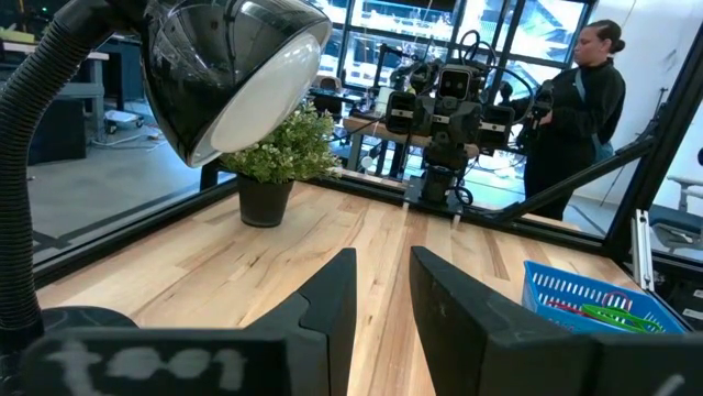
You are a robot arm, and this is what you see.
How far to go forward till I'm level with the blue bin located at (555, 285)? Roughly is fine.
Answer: Approximately 30 cm.
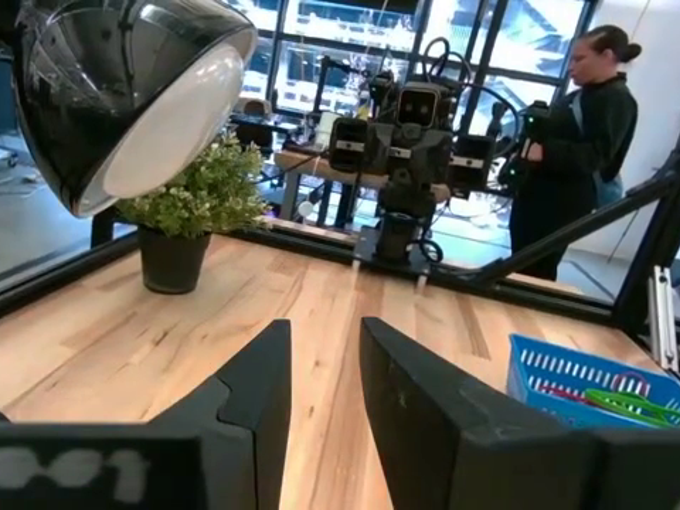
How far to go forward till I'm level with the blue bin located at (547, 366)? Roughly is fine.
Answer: Approximately 30 cm.
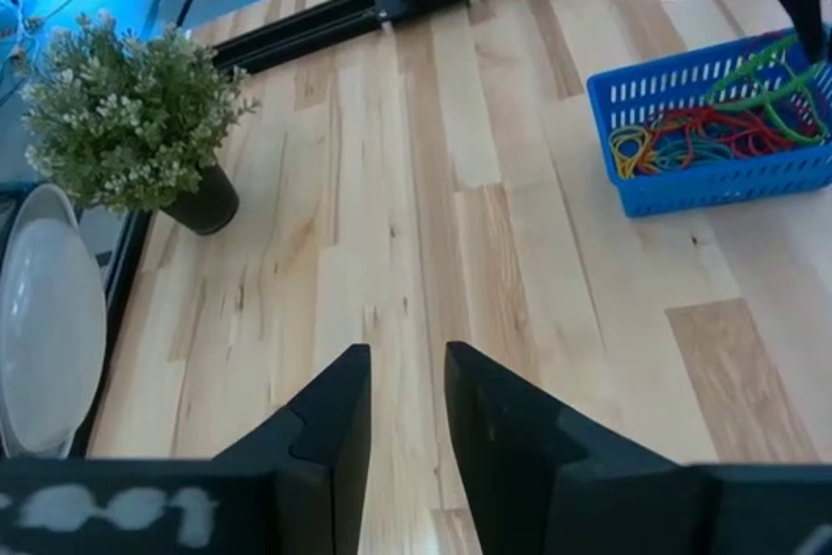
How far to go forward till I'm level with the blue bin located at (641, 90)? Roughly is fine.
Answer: Approximately 33 cm.
